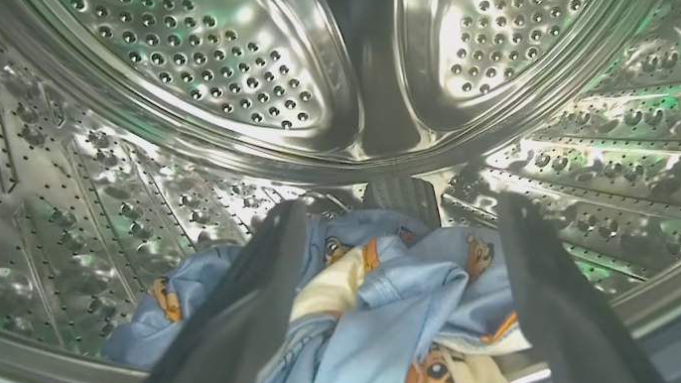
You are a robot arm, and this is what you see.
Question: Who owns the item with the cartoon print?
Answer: The photo can't tell us that.

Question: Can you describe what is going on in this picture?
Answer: The view looks into a shiny, perforated metal drum like the inside of a washing machine or dryer. A crumpled light blue fabric with cartoon prints and cream and orange areas lies at the bottom. Two dark gripper fingers reach in from the lower edge, on either side of the fabric.

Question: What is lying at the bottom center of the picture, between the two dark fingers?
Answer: A crumpled blue cartoon-print fabric

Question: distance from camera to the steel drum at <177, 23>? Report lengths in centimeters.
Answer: 39.0 centimetres.

